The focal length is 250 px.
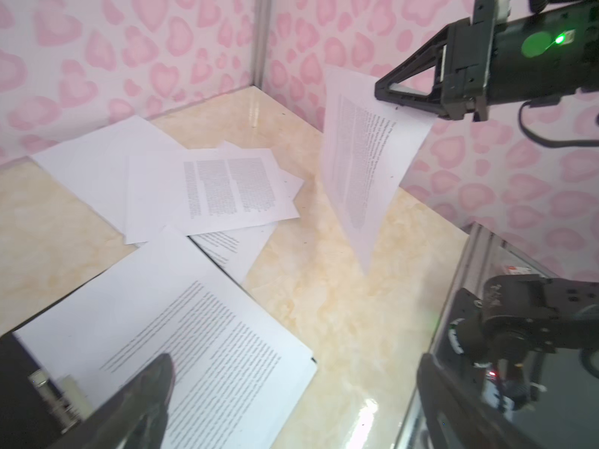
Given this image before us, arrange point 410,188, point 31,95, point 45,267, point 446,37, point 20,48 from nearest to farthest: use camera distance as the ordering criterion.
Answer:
point 446,37, point 45,267, point 20,48, point 31,95, point 410,188

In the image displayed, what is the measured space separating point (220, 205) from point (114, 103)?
0.32 m

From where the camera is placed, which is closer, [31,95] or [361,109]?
[361,109]

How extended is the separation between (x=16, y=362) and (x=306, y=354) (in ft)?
1.10

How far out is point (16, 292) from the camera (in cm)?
31.6

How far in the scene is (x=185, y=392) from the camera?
0.972ft

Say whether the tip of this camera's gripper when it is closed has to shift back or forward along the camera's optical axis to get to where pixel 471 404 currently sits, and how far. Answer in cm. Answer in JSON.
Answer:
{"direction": "back", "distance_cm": 2.5}

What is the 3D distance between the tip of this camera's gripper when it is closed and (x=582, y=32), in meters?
0.26

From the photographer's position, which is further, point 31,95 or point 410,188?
point 410,188

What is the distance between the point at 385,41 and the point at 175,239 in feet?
1.92

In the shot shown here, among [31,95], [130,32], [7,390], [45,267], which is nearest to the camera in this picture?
[7,390]

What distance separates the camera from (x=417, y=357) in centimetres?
39.3

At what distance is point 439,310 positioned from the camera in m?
0.45

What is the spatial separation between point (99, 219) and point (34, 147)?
0.22 meters

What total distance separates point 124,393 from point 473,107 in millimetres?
284

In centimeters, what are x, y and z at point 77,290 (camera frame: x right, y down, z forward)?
(-29.5, 8.2, 32.7)

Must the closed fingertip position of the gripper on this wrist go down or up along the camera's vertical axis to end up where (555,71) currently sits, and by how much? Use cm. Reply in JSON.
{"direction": "up", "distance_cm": 15.2}

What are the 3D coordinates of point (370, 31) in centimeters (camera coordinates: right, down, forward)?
(15.8, -40.6, 56.9)

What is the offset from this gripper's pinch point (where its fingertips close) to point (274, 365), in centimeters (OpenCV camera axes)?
(-3.1, 12.6, 24.2)

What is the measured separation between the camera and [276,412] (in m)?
0.31

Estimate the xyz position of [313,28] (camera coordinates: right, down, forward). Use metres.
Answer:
(0.034, -0.464, 0.638)

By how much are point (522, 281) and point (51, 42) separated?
2.573 ft

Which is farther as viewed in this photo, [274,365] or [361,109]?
[274,365]

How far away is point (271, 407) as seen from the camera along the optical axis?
0.31 metres

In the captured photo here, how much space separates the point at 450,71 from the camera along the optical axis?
0.20m

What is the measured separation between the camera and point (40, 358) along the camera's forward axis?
0.913 feet

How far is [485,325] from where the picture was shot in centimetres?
34.0
